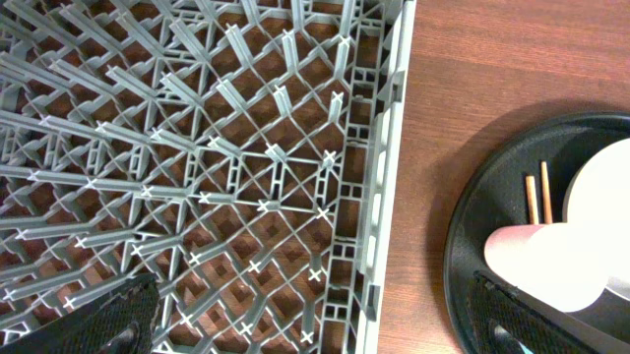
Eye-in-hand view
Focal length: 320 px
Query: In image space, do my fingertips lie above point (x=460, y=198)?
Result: No
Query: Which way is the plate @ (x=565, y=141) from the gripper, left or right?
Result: right
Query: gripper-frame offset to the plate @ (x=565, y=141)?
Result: 295mm right / 53mm down / 285mm forward
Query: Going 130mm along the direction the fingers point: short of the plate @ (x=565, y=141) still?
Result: Yes
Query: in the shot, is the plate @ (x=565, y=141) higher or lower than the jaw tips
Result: Higher
